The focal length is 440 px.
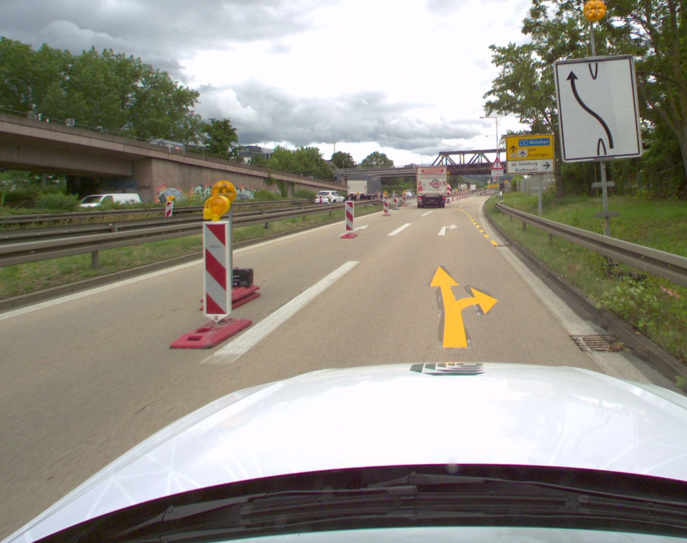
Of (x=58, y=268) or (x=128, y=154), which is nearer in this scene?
(x=58, y=268)

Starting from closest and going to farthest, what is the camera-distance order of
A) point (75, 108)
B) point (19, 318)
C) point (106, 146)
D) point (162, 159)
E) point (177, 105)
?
point (19, 318) < point (106, 146) < point (162, 159) < point (75, 108) < point (177, 105)

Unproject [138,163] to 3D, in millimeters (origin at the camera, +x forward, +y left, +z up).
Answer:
(45955, 18594, 10261)

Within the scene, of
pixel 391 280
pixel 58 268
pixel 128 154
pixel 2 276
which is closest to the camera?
pixel 391 280

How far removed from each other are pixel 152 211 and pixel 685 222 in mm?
27141

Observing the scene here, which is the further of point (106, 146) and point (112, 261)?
point (106, 146)

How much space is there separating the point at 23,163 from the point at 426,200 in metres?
30.0

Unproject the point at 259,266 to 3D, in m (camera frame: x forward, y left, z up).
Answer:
(10.22, 1.65, 0.15)

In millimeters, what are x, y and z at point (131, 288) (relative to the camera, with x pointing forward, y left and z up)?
(8626, 3416, -201)

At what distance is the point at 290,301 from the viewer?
22.7 feet

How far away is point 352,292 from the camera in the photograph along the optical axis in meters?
7.23

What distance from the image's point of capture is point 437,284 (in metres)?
7.48

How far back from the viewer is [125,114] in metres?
57.9

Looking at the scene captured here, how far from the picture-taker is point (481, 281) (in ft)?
24.8

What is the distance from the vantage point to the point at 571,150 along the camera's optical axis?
20.4 feet

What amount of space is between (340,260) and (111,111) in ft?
181

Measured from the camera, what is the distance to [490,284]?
7233 millimetres

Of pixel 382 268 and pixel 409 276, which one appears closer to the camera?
pixel 409 276

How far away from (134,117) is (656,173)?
63.7m

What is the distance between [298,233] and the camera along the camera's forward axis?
1829 centimetres

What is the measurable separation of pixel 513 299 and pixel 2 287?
7890mm

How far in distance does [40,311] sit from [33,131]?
34433 millimetres

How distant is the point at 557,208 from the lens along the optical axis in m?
21.4
